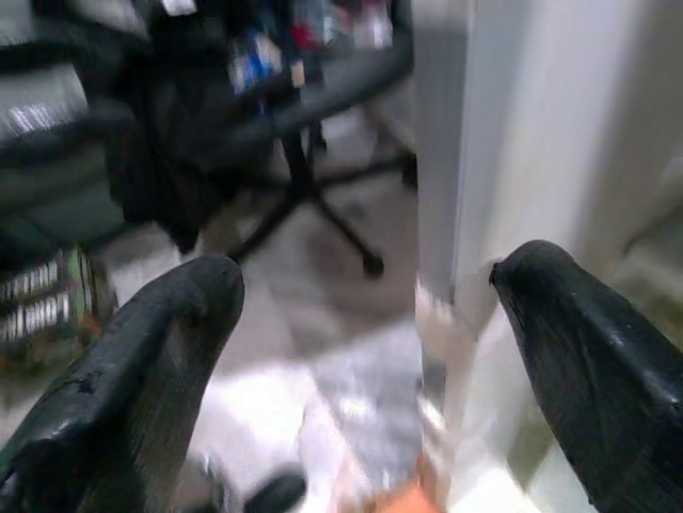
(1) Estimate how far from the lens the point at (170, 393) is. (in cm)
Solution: approx. 6.7 cm
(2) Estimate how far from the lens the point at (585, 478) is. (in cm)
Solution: approx. 7.1 cm
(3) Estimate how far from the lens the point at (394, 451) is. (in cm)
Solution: approx. 74.3 cm
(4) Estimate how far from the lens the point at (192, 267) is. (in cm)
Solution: approx. 8.5 cm
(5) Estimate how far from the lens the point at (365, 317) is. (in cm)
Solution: approx. 90.1 cm
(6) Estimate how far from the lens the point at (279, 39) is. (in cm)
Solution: approx. 62.7 cm
